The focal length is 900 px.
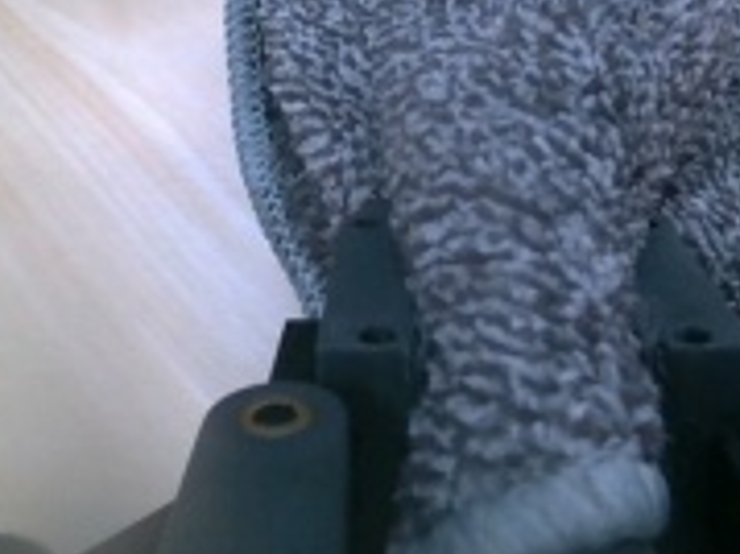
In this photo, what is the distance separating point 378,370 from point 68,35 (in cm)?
17.7

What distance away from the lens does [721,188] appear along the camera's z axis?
10.4 centimetres

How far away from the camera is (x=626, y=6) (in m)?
0.10

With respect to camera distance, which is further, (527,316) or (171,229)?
(171,229)

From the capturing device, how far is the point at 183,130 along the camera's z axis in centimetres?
20.3

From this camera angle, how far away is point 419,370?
0.08m

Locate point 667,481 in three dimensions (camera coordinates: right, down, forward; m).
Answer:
(0.025, 0.017, 0.075)

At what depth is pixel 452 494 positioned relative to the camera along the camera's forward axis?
0.242ft

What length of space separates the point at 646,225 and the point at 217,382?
0.10 meters

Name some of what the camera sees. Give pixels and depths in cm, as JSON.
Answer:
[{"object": "grey cloth", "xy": [539, 76], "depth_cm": 9.2}]

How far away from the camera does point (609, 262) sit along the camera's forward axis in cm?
8.2

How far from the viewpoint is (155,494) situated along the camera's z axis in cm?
16.3

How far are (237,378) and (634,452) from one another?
4.32 inches

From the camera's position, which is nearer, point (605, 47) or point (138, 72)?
point (605, 47)

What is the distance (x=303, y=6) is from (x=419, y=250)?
4.6 cm

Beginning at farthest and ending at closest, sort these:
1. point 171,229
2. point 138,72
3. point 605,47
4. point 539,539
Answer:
1. point 138,72
2. point 171,229
3. point 605,47
4. point 539,539

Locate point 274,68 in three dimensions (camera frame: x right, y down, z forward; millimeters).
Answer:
(-12, -26, 113)

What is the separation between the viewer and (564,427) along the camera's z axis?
7.3 centimetres
